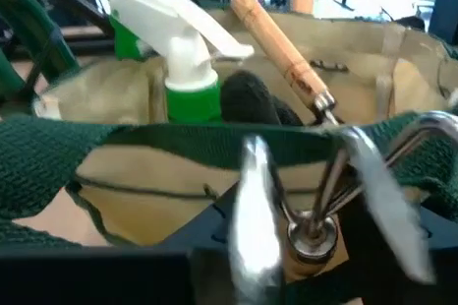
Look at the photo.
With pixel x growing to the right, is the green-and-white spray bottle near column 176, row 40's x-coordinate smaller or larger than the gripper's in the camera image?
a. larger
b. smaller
b
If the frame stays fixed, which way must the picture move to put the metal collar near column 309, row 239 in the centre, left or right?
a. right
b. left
b
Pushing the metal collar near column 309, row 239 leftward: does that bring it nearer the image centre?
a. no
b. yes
b
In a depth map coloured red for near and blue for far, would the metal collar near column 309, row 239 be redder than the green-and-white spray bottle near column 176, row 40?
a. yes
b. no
a
